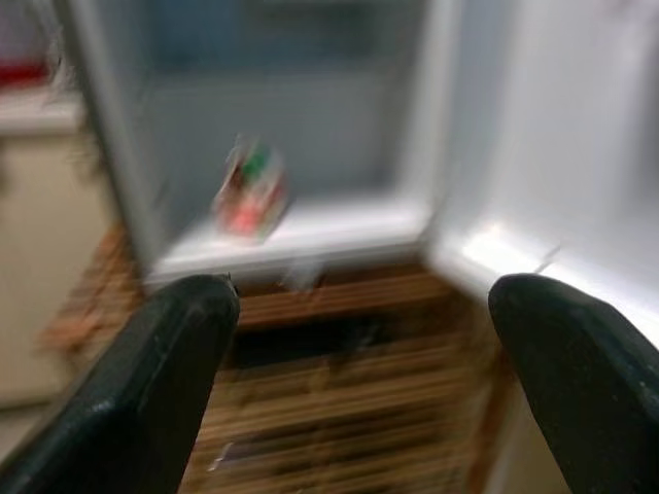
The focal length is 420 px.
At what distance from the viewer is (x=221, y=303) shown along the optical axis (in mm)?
88

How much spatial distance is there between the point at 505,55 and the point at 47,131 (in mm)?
847

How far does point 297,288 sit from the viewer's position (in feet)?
1.74

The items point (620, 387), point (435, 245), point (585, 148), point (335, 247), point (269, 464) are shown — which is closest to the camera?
point (620, 387)

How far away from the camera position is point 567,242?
1.203 ft

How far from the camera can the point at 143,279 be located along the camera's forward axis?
1.671 feet

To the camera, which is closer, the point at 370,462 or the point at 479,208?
the point at 479,208

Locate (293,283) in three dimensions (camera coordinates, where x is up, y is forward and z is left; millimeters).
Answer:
(-48, 538, 50)

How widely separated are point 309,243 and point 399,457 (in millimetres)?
551

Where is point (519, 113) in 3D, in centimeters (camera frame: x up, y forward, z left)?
(12.1, 38.0, -17.0)

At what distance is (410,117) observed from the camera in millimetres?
558

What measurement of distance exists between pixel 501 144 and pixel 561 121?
0.06m

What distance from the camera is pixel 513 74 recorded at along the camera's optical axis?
0.38 metres

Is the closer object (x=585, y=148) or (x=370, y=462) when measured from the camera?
(x=585, y=148)

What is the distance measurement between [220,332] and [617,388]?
7.2 centimetres

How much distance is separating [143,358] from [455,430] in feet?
2.95

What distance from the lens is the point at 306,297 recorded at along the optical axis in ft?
1.69

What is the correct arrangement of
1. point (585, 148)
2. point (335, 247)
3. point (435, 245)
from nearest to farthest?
point (585, 148) → point (435, 245) → point (335, 247)

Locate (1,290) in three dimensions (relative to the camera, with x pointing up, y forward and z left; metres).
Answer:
(-0.098, 0.924, 0.733)

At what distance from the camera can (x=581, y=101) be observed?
329 mm

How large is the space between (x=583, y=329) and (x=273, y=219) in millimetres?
523

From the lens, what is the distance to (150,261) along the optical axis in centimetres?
50.3

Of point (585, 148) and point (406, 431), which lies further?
point (406, 431)
